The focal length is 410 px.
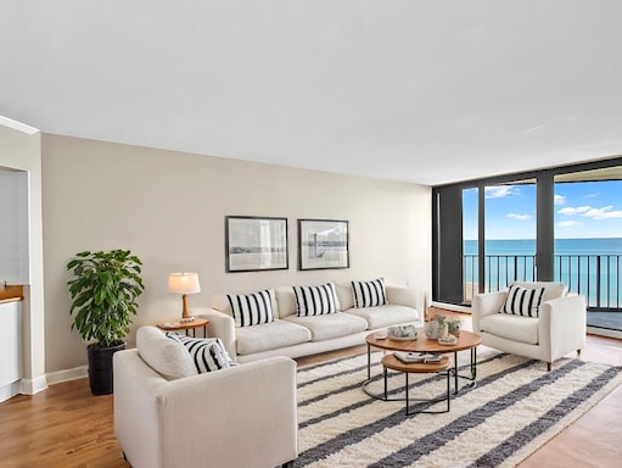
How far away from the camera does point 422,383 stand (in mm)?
3791

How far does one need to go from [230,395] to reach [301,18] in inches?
74.9

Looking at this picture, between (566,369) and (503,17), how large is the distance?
3.61 metres

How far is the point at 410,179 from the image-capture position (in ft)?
22.9

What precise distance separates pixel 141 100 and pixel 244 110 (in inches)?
30.1

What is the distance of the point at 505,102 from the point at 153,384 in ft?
10.3

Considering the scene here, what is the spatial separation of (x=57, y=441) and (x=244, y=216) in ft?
10.0

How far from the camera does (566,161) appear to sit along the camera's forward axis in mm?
5523

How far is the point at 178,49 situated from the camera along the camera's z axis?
230 cm

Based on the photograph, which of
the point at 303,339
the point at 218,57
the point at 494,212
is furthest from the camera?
the point at 494,212

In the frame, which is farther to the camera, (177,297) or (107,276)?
(177,297)

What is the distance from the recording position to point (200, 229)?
192 inches

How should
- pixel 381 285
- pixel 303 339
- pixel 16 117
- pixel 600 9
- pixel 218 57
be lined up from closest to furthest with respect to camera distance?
pixel 600 9 → pixel 218 57 → pixel 16 117 → pixel 303 339 → pixel 381 285

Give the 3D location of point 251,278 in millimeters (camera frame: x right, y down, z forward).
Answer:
(-768, 576, 5282)

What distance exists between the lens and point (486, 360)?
445 centimetres

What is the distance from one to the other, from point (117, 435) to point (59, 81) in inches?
91.8

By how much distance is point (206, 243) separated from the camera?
16.2 feet

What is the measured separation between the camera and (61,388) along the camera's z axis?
3.86 metres

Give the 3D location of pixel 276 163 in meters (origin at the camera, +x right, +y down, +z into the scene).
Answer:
(-0.45, -0.94, 5.50)

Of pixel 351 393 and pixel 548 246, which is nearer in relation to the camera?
pixel 351 393

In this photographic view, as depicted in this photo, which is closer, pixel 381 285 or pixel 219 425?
pixel 219 425

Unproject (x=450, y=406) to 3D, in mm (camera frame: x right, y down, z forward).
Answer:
(1134, 1394, 3266)

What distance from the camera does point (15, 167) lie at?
3.60 m
